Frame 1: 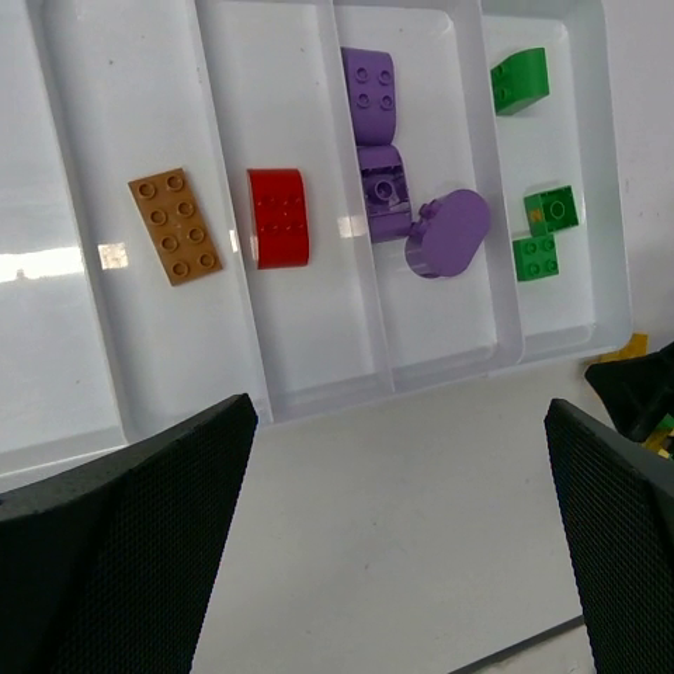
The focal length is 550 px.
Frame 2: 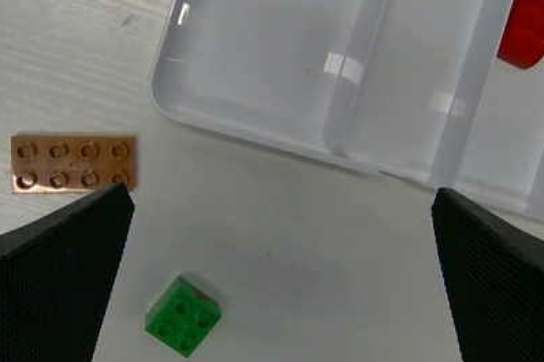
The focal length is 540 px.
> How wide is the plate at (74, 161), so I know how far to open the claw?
3.2 centimetres.
